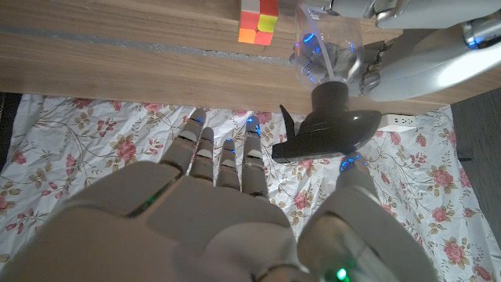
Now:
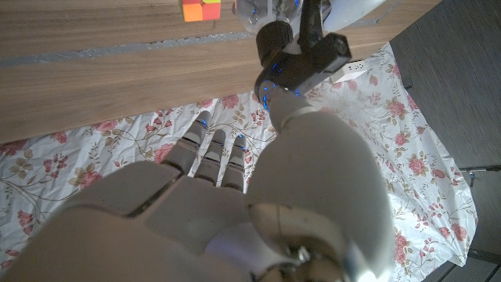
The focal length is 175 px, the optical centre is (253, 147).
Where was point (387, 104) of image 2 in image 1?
[431, 170]
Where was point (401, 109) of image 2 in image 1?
[448, 181]
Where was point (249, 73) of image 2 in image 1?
[286, 97]
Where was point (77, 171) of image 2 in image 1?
[118, 137]
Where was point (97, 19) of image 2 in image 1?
[170, 23]
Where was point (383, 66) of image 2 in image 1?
[436, 129]
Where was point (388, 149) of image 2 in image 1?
[422, 220]
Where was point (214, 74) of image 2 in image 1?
[255, 89]
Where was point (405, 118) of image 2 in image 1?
[451, 193]
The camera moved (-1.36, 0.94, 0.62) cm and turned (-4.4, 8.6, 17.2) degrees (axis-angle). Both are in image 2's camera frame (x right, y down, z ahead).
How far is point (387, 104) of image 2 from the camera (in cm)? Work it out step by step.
Match in image 1: (431, 170)
Lens distortion: small
Corrected for the turn = (431, 170) rotated by (4.4, -8.6, -17.2) degrees = (382, 111)
Shift in y = 111 − 104 = 7 px, too small to triangulate
Depth ≈ 78.6 cm
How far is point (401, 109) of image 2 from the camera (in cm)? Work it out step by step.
Match in image 1: (448, 181)
Lens distortion: small
Corrected for the turn = (448, 181) rotated by (4.4, -8.6, -17.2) degrees = (397, 116)
Shift in y = 116 − 109 = 7 px, too small to triangulate
Depth ≈ 77.0 cm
